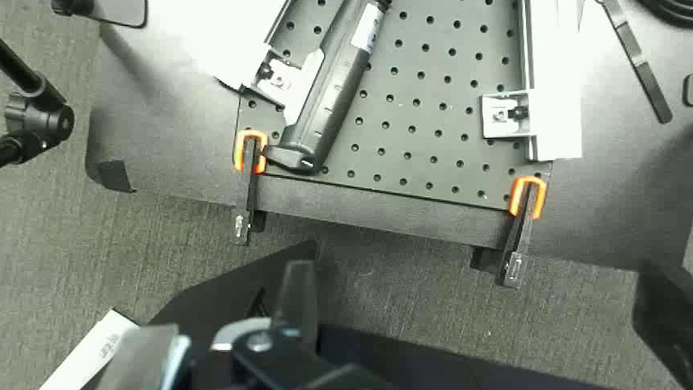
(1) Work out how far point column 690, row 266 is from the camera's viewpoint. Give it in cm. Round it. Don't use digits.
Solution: one hundred thirty-nine centimetres
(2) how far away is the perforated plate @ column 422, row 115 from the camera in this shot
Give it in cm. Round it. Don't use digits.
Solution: fifty-six centimetres
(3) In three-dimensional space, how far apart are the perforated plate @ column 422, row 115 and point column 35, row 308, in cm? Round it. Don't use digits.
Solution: one hundred twenty-two centimetres
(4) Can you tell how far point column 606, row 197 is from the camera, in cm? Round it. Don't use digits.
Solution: fifty-seven centimetres
